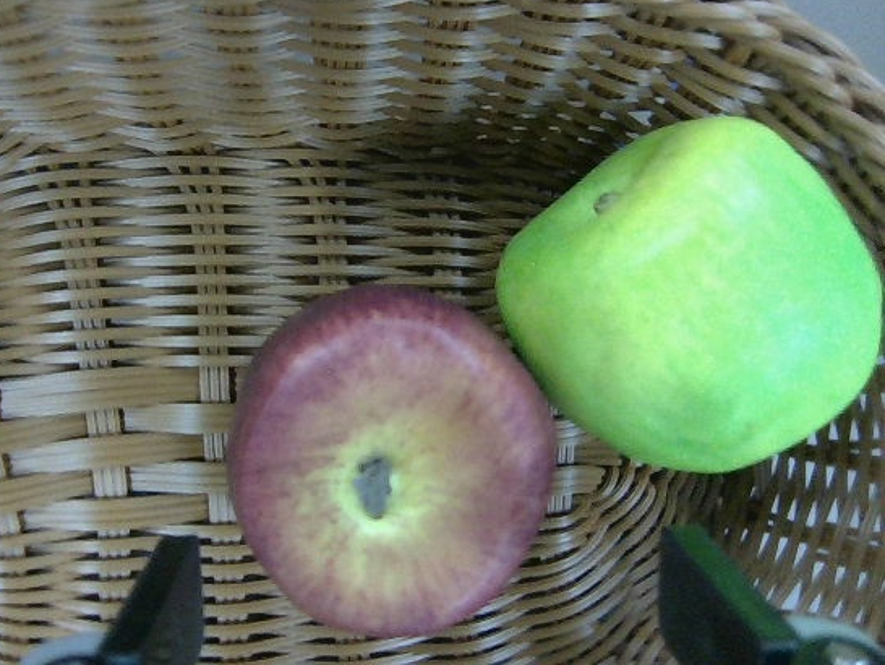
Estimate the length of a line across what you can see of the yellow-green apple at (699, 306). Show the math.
Physical span ~ 7.9 cm
Edge pixels: (601, 164), (794, 444)
Apparent span = sqrt((794 - 601)**2 + (444 - 164)**2) = 340 px
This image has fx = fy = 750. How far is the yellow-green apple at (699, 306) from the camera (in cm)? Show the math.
Depth = focal length * physical span / apparent span = 750 * 7.9 / 340 = 17.4 cm
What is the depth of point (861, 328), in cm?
16.4
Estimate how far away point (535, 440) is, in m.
0.159
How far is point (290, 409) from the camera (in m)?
0.154
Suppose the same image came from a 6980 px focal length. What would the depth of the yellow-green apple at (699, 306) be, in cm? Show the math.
Depth = focal length * physical span / apparent span = 6980 * 7.9 / 340 = 162.2 cm
